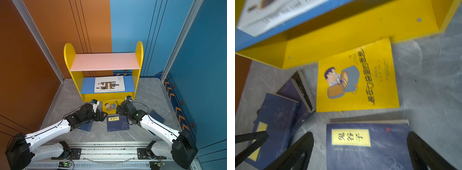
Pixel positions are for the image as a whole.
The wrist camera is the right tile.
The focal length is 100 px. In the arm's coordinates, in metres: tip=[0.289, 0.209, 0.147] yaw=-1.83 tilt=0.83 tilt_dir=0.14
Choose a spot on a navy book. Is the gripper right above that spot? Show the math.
Navy book: pixel (368, 147)
Spot straight below the gripper: (381, 123)
Offset right in the picture: about -0.031 m
Offset up in the picture: about -0.044 m
Picture right, in the arm's axes = (cos(yaw), sin(yaw)) = (cos(-1.83), sin(-1.83)) = (-0.256, -0.967)
Picture up, in the arm's axes = (-sin(yaw), cos(yaw)) = (0.967, -0.256)
Move = offset right * picture right + offset up * picture up = -0.031 * (-0.256, -0.967) + (-0.044) * (0.967, -0.256) = (-0.035, 0.041) m
Goal = tip + move = (0.289, 0.209) + (-0.035, 0.041) = (0.254, 0.250) m
Length of the move = sqrt((-0.035)^2 + 0.041^2) = 0.054 m
Lined up (within 0.02 m)? 0.054 >= 0.02, so no
